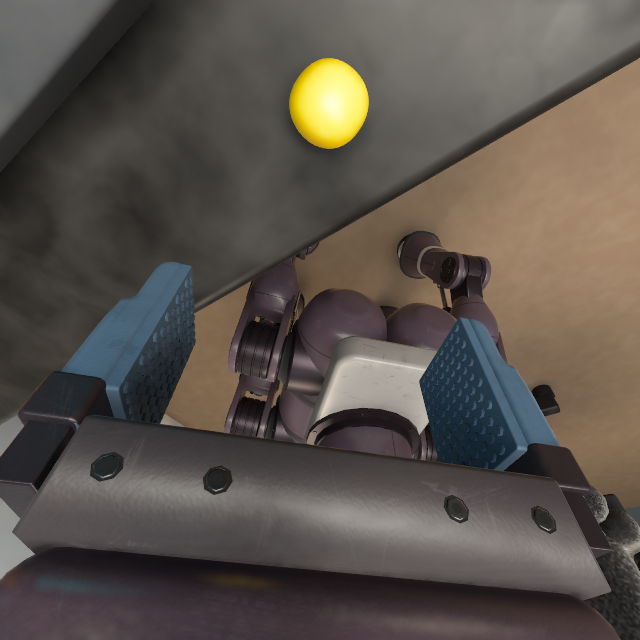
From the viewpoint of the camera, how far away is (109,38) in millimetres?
119

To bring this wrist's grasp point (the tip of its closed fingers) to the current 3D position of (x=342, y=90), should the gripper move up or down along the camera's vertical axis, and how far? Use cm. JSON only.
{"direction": "up", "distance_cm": 8.2}

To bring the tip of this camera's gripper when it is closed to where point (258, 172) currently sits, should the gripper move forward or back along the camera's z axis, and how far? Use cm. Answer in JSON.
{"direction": "forward", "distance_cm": 2.6}

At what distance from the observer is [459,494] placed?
0.07 m

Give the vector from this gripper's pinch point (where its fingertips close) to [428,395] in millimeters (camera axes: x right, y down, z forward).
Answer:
(43, 26, 5)

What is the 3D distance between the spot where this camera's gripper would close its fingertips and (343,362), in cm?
35.1

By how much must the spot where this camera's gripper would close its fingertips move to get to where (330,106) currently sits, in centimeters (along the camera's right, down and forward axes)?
(0.3, -7.7, -1.4)

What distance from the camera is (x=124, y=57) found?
0.13m

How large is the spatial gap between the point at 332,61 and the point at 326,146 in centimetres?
2.6

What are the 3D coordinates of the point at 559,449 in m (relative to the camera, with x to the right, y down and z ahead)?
(0.060, 0.032, 0.085)

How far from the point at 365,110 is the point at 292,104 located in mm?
27

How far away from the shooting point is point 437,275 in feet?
2.51

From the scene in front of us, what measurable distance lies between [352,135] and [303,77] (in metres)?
0.03

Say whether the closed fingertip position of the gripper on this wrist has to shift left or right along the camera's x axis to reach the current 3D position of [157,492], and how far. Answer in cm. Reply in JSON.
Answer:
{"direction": "left", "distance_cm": 2.6}

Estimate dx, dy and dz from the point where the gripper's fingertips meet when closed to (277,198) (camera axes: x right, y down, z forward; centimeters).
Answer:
(-2.1, -6.3, 3.3)

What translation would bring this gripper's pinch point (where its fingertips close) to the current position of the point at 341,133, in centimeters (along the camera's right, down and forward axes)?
(0.8, -7.2, -0.7)

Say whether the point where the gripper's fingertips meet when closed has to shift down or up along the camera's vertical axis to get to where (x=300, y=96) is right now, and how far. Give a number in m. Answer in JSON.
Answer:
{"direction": "up", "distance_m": 0.082}

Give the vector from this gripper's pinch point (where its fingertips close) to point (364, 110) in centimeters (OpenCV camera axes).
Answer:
(1.6, -8.0, -0.8)

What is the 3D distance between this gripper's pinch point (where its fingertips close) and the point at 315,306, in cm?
41.2

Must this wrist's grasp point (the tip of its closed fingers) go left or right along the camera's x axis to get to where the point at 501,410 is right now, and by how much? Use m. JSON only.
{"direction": "right", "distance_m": 0.050}
